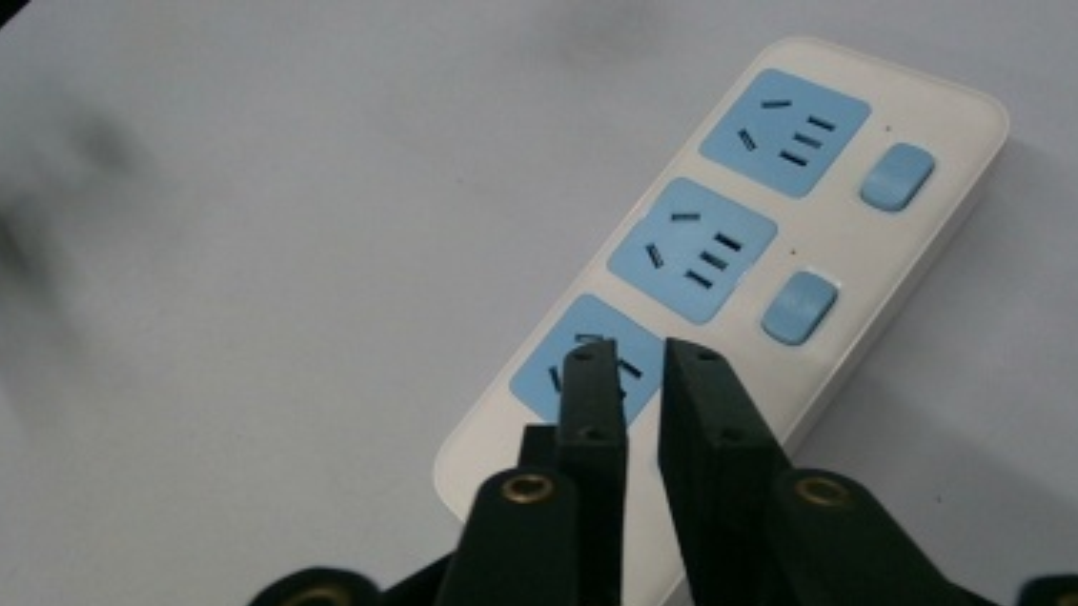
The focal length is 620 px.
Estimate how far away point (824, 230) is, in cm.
15.4
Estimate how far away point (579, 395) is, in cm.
8.8
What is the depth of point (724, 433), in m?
0.077
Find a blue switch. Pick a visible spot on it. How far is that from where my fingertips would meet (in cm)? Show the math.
Where the fingertips would meet: at (625, 379), depth ≈ 11.2 cm
Blue switch: at (896, 178), depth ≈ 15.1 cm
Forward = object depth - fingertip depth = 15.1 - 11.2 = 3.9 cm
Right of the fingertips ≈ 6.9 cm
Down from the fingertips ≈ -4.7 cm
Distance = sqrt(forward^2 + right^2 + down^2) = sqrt(3.9^2 + 6.9^2 + (-4.7)^2) = 9.2 cm
